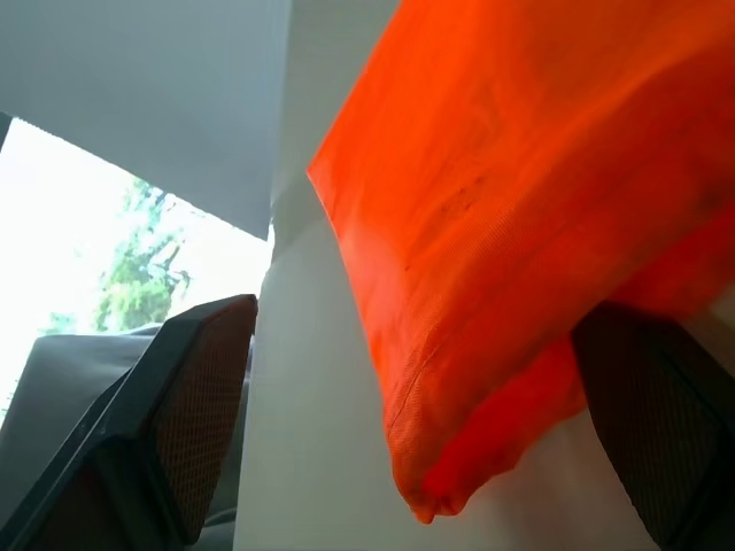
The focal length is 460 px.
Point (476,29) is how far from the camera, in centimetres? Looks like 12.7 cm.
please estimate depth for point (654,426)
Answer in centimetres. 7.0 cm.
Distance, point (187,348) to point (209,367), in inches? 0.3 in or so.
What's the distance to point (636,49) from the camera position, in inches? Looks like 3.1 in.
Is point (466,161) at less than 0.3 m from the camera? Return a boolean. true
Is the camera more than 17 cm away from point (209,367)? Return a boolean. false
